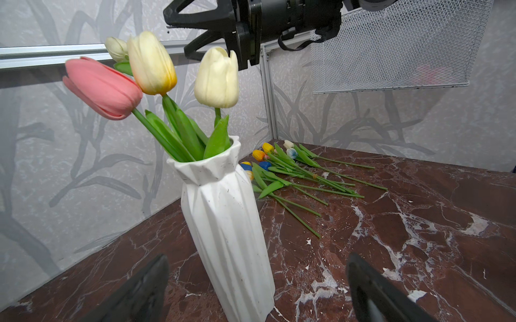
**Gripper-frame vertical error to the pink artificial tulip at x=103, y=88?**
7.4 cm up.

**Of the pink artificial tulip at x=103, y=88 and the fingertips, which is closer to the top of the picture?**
The pink artificial tulip at x=103, y=88.

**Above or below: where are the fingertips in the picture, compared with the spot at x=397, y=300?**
Above.

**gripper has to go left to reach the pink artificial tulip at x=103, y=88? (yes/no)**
Yes.

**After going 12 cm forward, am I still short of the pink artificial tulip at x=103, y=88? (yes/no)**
No.

